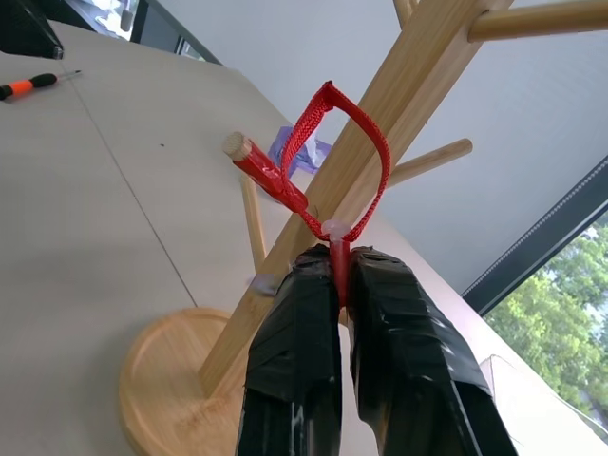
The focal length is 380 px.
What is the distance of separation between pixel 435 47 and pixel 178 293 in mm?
272

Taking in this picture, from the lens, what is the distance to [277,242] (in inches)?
7.08

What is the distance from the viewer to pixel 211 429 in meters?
0.245

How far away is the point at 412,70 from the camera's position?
0.146 metres

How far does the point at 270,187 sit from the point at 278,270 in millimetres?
86

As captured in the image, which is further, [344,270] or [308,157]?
[308,157]

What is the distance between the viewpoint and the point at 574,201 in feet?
2.070

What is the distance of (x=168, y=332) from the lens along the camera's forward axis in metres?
0.281

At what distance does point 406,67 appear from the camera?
14.8 centimetres

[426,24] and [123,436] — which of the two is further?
[123,436]

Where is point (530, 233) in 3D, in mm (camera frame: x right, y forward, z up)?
(406, 655, -9)

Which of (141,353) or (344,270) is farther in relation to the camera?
(141,353)

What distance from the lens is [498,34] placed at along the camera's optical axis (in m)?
0.115

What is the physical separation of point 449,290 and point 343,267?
0.572 meters

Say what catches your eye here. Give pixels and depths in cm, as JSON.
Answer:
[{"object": "red keychain", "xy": [334, 153], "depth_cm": 16.7}]

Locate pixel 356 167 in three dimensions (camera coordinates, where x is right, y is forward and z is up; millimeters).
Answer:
(25, 162, 26)

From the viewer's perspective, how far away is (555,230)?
0.649 meters

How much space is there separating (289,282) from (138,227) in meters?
0.317
